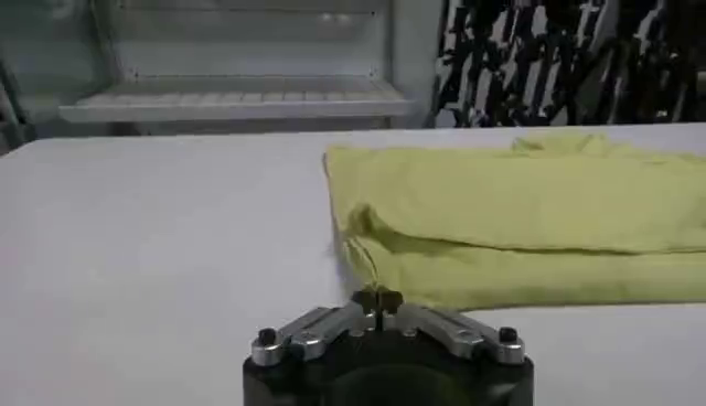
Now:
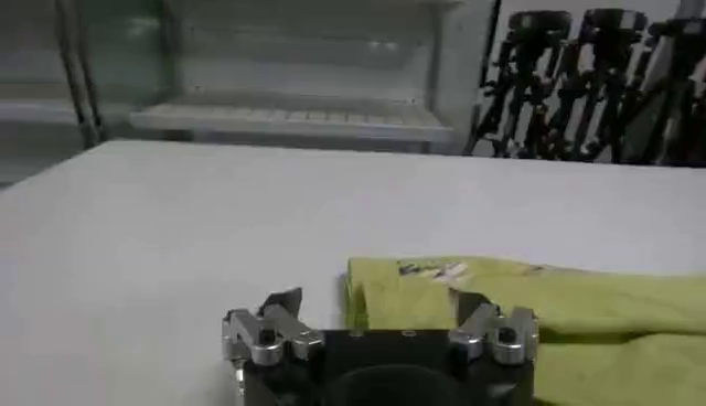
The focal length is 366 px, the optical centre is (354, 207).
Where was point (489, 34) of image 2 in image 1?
[445, 1]
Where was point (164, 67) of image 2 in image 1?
[96, 53]
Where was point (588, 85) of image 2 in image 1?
[542, 48]
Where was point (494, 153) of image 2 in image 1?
[456, 124]
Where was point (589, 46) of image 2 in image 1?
[542, 9]
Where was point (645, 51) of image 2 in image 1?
[594, 11]
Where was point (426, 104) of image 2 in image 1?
[385, 76]
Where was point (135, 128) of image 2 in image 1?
[69, 123]
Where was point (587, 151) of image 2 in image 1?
[545, 115]
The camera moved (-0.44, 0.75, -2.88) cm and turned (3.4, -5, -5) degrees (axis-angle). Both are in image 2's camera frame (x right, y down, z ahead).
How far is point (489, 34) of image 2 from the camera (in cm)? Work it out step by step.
Same point in image 1: (445, 1)
Lens distortion: small
With the camera's turn undone = (445, 1) rotated by (-3.4, 5, 5) degrees = (493, 33)
Disparity in x = 493 − 489 = 4 px, too small to triangulate
Depth by eye ≈ 84.6 cm
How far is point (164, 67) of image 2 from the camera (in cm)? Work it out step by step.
Same point in image 1: (96, 53)
Lens distortion: small
With the camera's turn undone = (96, 53) rotated by (-3.4, 5, 5) degrees = (158, 66)
Disparity in x = 158 − 164 = -6 px, too small to triangulate
Depth by eye ≈ 122.2 cm
